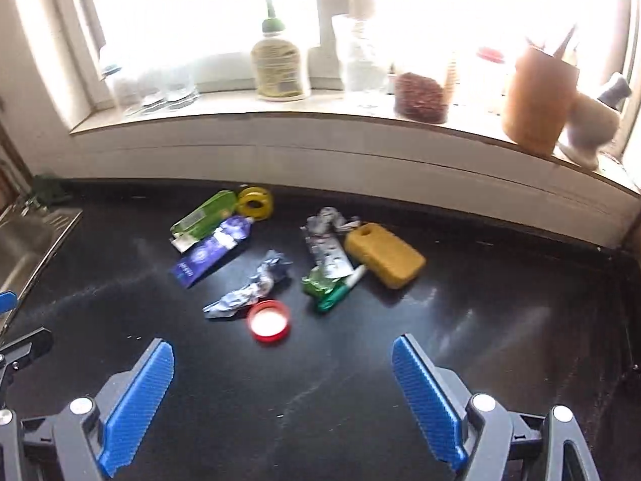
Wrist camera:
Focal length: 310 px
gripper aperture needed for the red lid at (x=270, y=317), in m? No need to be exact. Probably around 0.05 metres.
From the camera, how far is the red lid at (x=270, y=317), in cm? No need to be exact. The camera is 38 centimetres from the red lid at (x=270, y=317).
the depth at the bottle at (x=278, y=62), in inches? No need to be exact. Maybe 14 inches.
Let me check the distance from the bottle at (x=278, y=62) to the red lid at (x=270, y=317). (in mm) It's about 338 millimetres.
